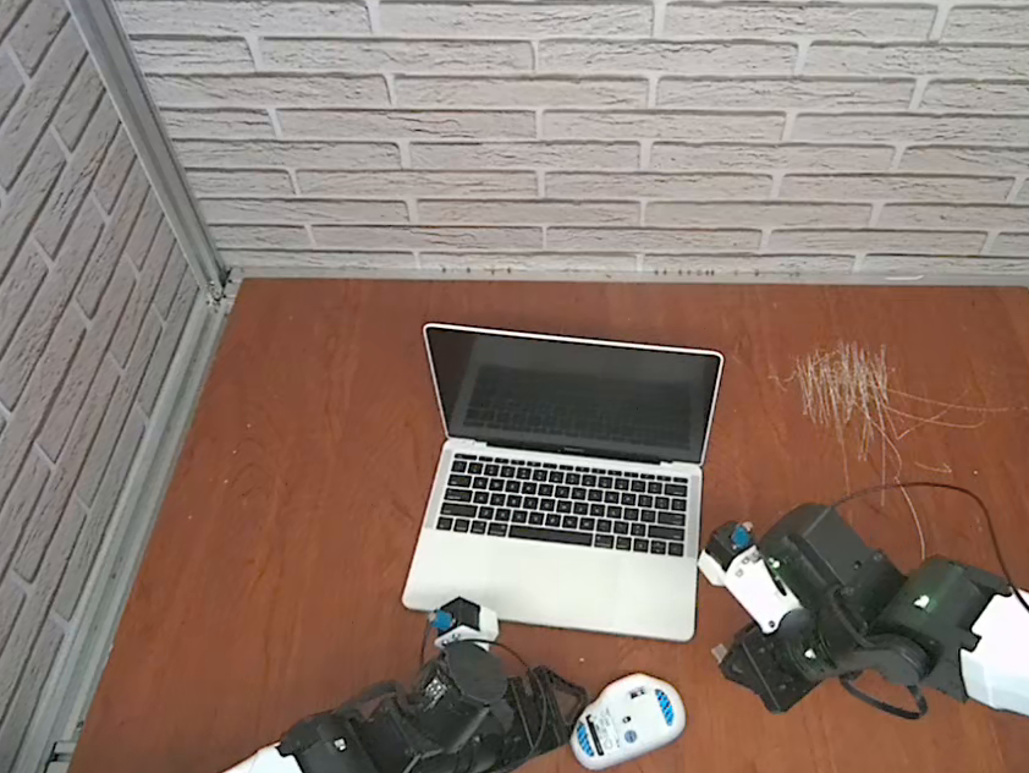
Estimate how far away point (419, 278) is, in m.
1.261
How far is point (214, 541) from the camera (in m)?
0.981
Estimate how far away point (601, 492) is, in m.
1.007
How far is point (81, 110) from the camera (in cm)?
95.6
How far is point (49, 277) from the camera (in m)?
0.895
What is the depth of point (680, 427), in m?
1.067
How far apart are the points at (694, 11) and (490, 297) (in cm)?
46.5
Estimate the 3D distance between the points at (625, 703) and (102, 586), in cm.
60.6
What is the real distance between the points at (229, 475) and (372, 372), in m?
0.214
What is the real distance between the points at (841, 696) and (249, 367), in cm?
81.9
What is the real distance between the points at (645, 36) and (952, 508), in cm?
63.9
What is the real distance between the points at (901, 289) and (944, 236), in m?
0.090
